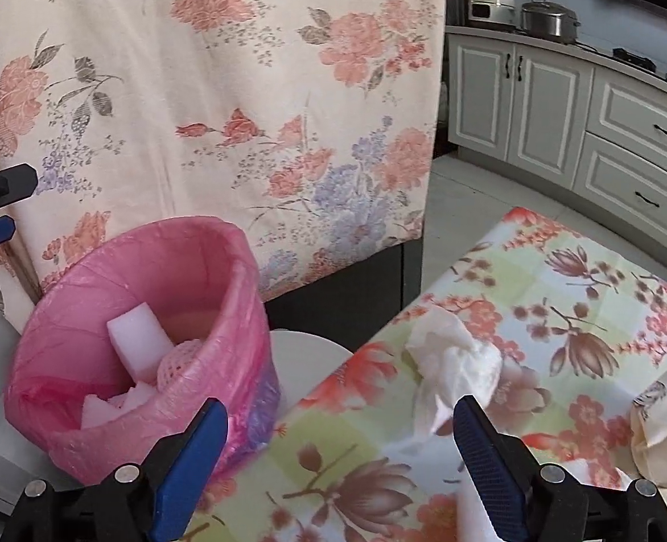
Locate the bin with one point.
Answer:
[202,370]

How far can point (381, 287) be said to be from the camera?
743 millimetres

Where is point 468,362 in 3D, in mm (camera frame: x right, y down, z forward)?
(82, 54, 196)

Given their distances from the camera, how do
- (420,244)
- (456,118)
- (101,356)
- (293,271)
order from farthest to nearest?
(456,118)
(420,244)
(293,271)
(101,356)

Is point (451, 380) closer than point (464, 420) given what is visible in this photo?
No

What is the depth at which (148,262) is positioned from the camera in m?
0.339

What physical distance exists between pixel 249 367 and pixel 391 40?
0.469 metres

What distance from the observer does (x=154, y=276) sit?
351mm

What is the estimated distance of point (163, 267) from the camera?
0.346 m

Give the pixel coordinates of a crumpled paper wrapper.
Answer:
[666, 427]

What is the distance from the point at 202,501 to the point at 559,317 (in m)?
0.321

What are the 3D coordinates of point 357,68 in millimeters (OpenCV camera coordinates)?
(30, -280, 425)

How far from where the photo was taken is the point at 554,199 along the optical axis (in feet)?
4.835

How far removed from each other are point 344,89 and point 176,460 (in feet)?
1.533

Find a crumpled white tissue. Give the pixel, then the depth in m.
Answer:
(458, 370), 0.193 m

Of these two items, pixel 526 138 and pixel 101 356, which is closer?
pixel 101 356

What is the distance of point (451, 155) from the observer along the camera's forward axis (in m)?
1.919

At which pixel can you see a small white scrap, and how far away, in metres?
(478, 530), 0.129 metres

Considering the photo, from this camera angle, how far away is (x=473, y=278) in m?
0.309

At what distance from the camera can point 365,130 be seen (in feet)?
1.604

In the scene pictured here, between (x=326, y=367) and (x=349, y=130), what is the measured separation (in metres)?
0.325
